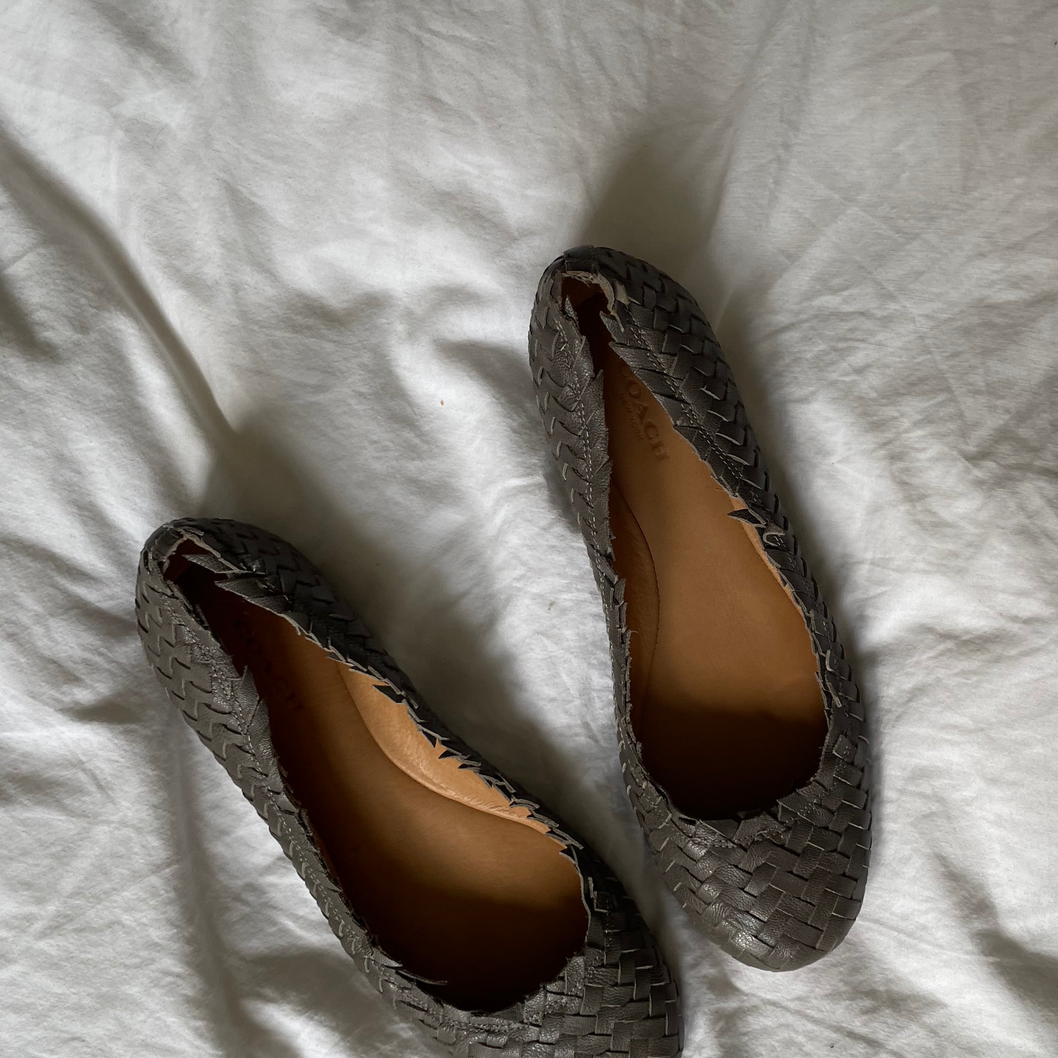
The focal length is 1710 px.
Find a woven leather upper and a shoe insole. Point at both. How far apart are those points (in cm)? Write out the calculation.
Woven leather upper: pixel (810, 828), depth: about 56.0 cm
Shoe insole: pixel (699, 612), depth: about 59.7 cm
Gap in the image plane: about 7.7 cm
Depth gap = 59.7 - 56.0 = 3.7 cm
Total distance = sqrt(gap in the image plane^2 + depth gap^2) = sqrt(7.7^2 + 3.7^2) = 8.5 cm
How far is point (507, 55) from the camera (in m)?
0.599
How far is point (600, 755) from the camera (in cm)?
60.9
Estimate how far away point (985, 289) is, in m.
0.584
